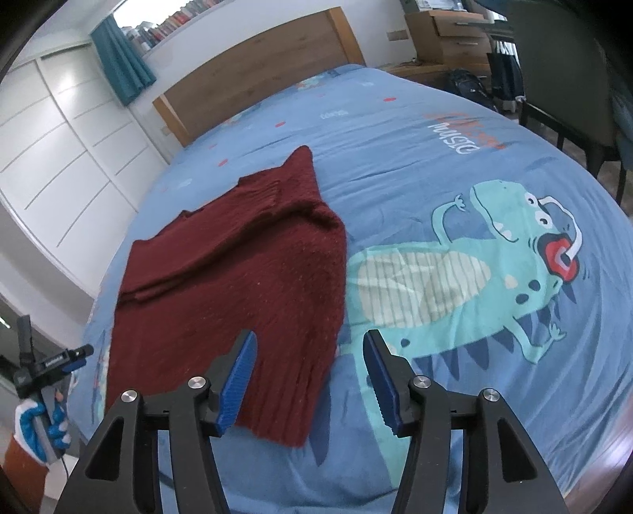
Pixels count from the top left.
(1) what is distance of the point at (372, 419) to the camera
Solution: ~17.9 cm.
(2) Estimate how far from the lens the point at (332, 275) is.
Solution: ~25.5 cm.
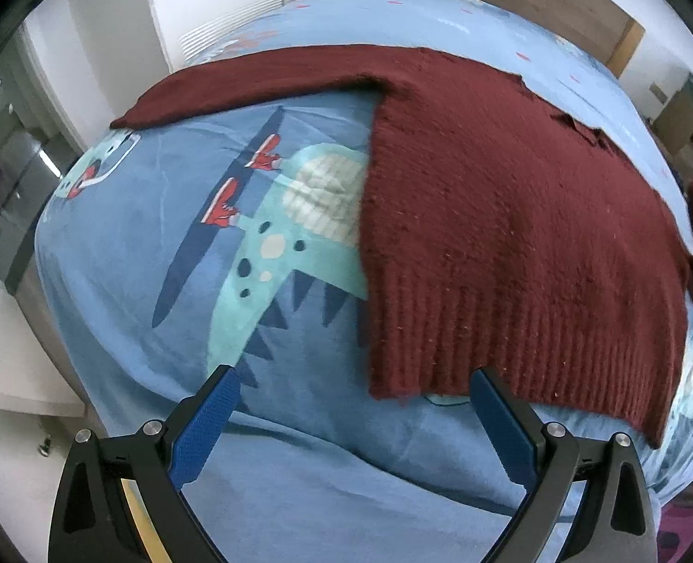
(3) what is distance of the point at (330, 302) to the camera
Solution: ~19.6 cm.
(4) Estimate how far from the lens the point at (206, 257) is.
Solution: ~20.8 cm.
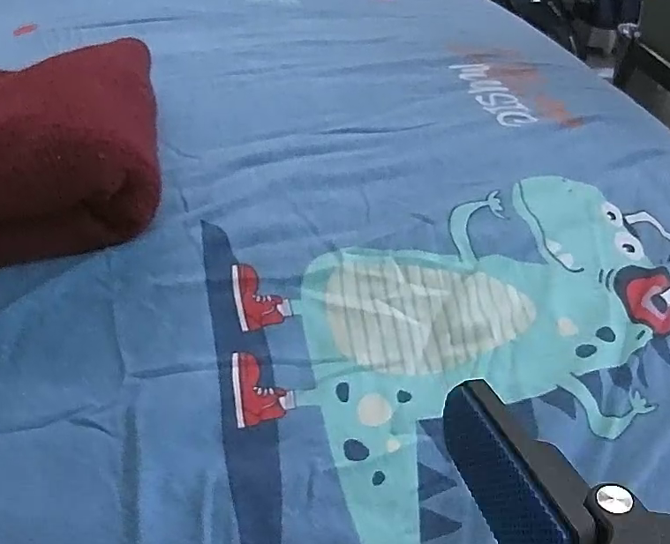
(5) what is distance of the point at (124, 352) to the camera
Solution: ~31.3 cm.
(6) Estimate how far from the lens the point at (297, 147) is.
Solution: ~46.8 cm.
